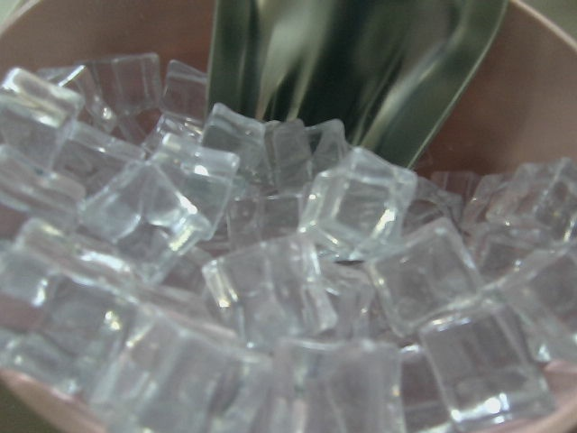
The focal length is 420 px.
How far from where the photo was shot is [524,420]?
0.321ft

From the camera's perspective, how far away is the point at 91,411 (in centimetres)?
9.3

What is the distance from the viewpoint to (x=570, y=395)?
0.089 m

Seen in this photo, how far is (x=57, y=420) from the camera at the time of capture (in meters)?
0.091
